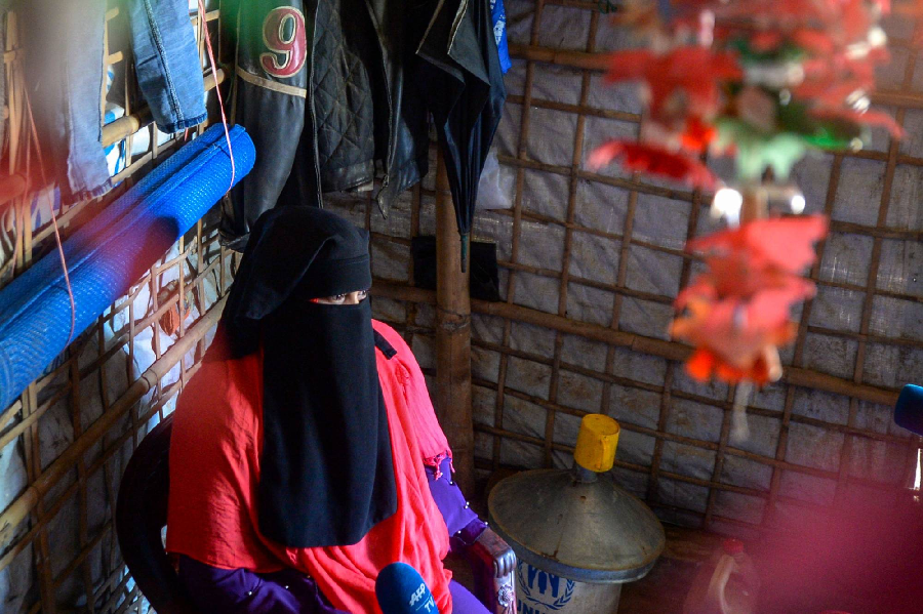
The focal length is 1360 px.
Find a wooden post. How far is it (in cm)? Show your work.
Position in the image: (451, 336)
Opposite edges: (439, 158), (464, 490)
Apparent size = √((464 - 439)² + (490 - 158)²) = 333 px
Physical size ≈ 84.5 cm
Depth = focal length × physical size / apparent size = 1360 × 84.5 / 333 = 345.1 cm
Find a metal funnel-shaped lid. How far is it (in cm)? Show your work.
Position in the image: (578, 515)
Opposite edges: (500, 482), (663, 549)
Apparent size = √((663 - 500)² + (549 - 482)²) = 176 px
Physical size ≈ 39.7 cm
Depth = focal length × physical size / apparent size = 1360 × 39.7 / 176 = 306.8 cm
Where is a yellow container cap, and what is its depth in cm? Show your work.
Position in the image: (597, 443)
Opposite edges: (593, 471), (601, 414)
Apparent size = √((601 - 593)² + (471 - 414)²) = 58 px
Physical size ≈ 12.8 cm
Depth = focal length × physical size / apparent size = 1360 × 12.8 / 58 = 300.1 cm
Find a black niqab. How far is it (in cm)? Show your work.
Position in the image: (314, 378)
Opposite edges: (295, 206), (332, 544)
Apparent size = √((332 - 295)² + (544 - 206)²) = 340 px
Physical size ≈ 58.7 cm
Depth = focal length × physical size / apparent size = 1360 × 58.7 / 340 = 234.8 cm
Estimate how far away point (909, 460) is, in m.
3.19
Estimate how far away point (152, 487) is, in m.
2.35
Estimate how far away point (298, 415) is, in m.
2.35
